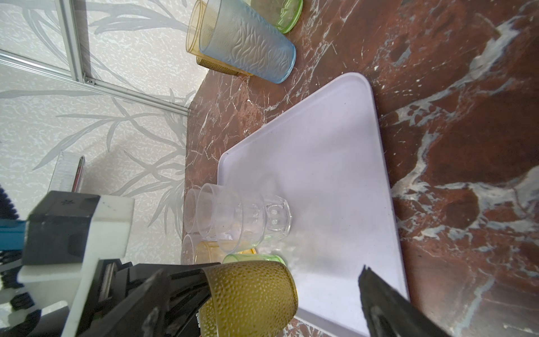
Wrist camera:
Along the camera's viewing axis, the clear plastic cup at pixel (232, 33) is 25.0 cm out.
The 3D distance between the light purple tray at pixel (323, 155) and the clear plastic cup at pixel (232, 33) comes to 19.2 cm.
